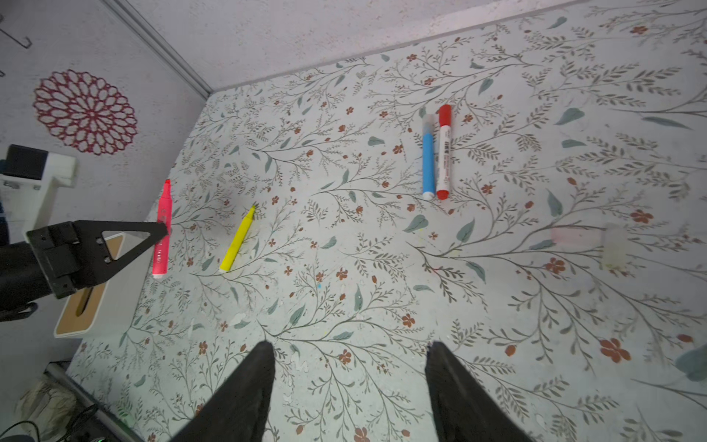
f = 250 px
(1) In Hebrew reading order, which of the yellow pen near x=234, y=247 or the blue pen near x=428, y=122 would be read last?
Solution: the yellow pen
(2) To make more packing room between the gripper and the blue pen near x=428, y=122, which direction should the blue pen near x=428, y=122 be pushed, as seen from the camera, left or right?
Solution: right
